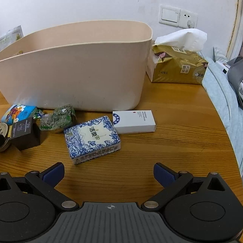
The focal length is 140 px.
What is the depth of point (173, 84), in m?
0.272
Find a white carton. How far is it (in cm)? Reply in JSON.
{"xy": [133, 121], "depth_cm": 19.3}
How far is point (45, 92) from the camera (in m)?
0.188
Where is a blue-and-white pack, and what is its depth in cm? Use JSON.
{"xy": [92, 139], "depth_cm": 16.8}
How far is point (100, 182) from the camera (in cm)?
15.8
